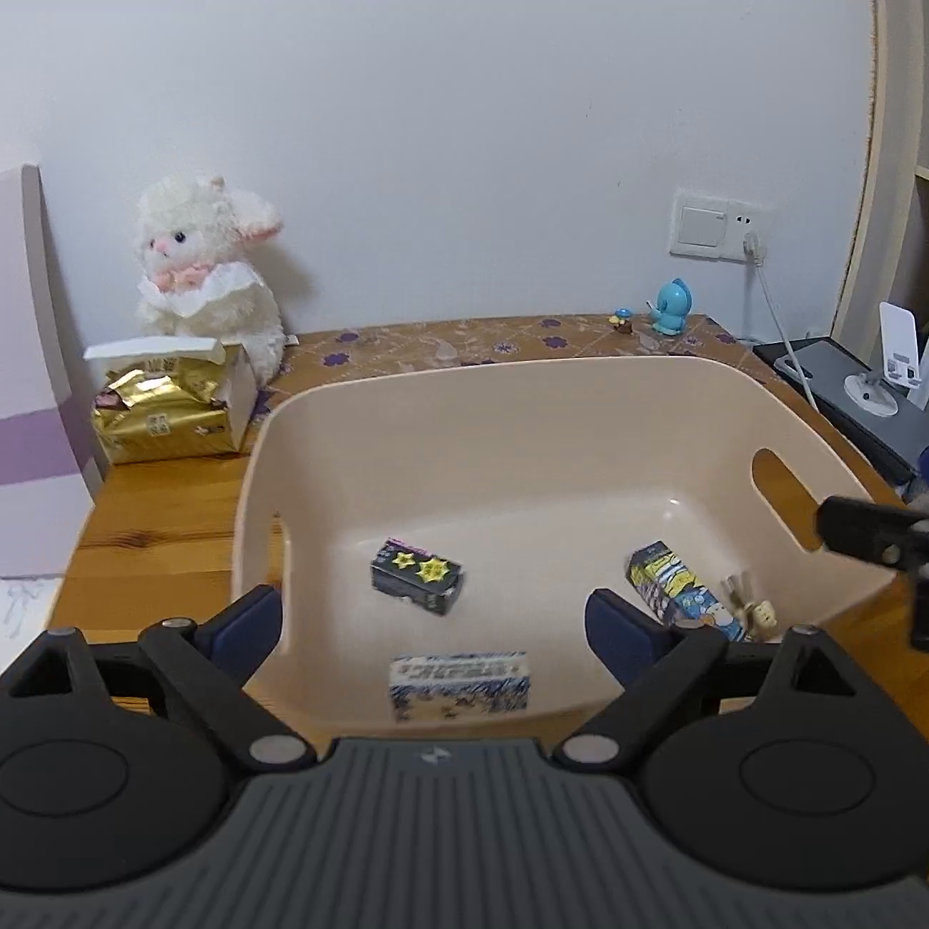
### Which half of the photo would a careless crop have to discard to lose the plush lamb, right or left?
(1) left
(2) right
1

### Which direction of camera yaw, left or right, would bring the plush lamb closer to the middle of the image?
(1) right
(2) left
2

